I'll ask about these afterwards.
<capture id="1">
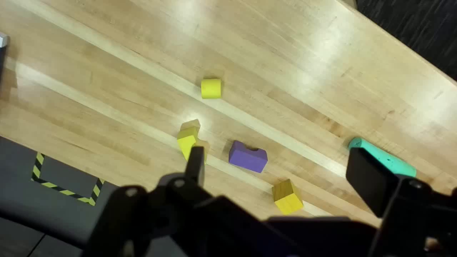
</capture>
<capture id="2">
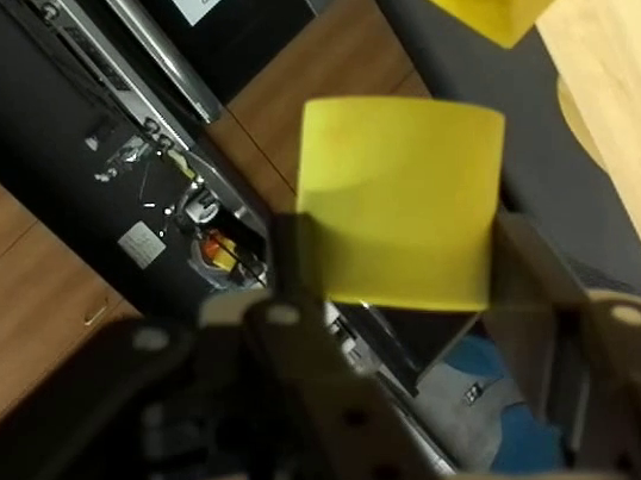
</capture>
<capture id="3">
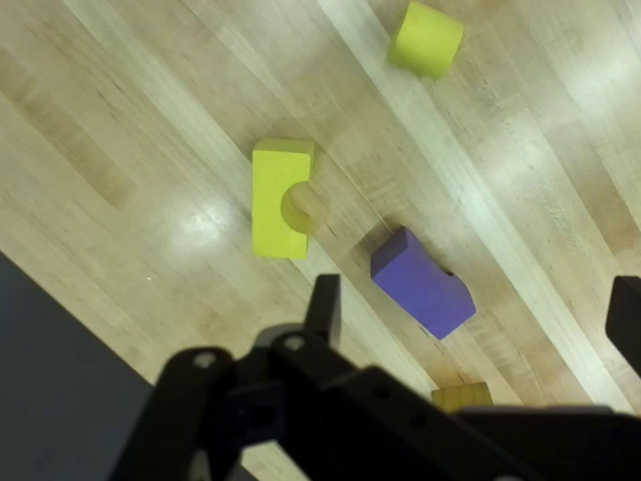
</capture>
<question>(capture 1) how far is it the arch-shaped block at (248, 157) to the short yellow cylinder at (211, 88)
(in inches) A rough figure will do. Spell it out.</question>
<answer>Seven inches</answer>
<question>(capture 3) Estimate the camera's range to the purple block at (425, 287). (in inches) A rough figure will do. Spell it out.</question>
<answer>Fourteen inches</answer>
